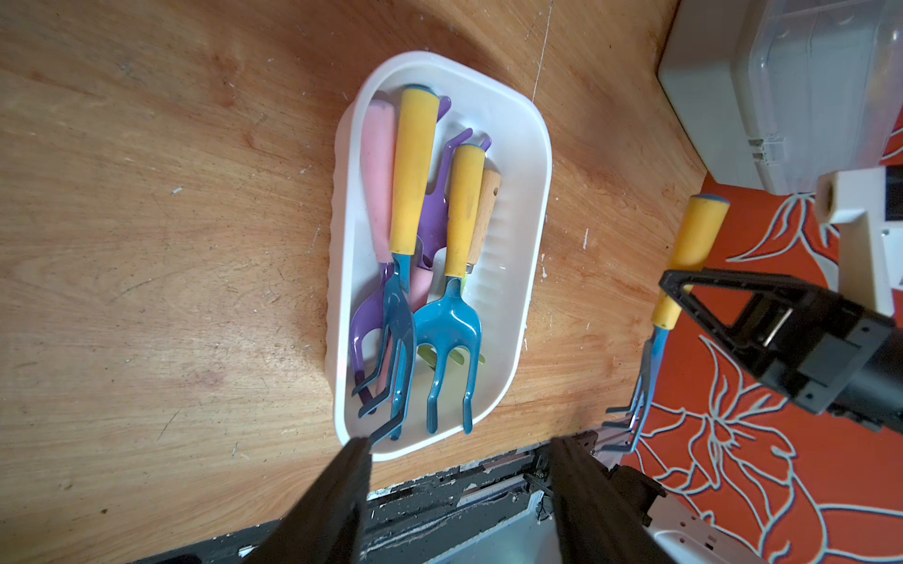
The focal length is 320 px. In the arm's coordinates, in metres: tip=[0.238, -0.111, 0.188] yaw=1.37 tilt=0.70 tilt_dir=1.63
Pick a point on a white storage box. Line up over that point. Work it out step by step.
White storage box: pixel (490, 108)
Where the gripper would land: (333, 322)
Gap right in the picture ≈ 0.132 m
Gap up in the picture ≈ 0.115 m
Picture right, in the arm's axes = (cos(yaw), sin(yaw)) = (cos(1.37), sin(1.37)) = (0.199, 0.980)
Picture up, in the arm's axes = (-sin(yaw), cos(yaw)) = (-0.980, 0.199)
Move = gap right × picture right + gap up × picture up = 0.132 × (0.199, 0.980) + 0.115 × (-0.980, 0.199) = (-0.086, 0.152) m
Goal = tip + move = (0.238, -0.111) + (-0.086, 0.152) = (0.152, 0.041) m
Length of the move = √((-0.086)² + 0.152²) = 0.175 m
Lined up to begin with (within 0.02 m)? 0.175 ≥ 0.02, so no
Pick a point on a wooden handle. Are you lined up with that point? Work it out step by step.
Wooden handle: pixel (490, 177)
Where the gripper would land: (333, 322)
Gap right in the picture ≈ 0.153 m
Gap up in the picture ≈ 0.069 m
Picture right, in the arm's axes = (cos(yaw), sin(yaw)) = (cos(1.37), sin(1.37)) = (0.199, 0.980)
Picture up, in the arm's axes = (-sin(yaw), cos(yaw)) = (-0.980, 0.199)
Move = gap right × picture right + gap up × picture up = 0.153 × (0.199, 0.980) + 0.069 × (-0.980, 0.199) = (-0.037, 0.164) m
Goal = tip + move = (0.238, -0.111) + (-0.037, 0.164) = (0.201, 0.053) m
Length of the move = √((-0.037)² + 0.164²) = 0.168 m
Lined up (within 0.02 m)? 0.168 ≥ 0.02, so no
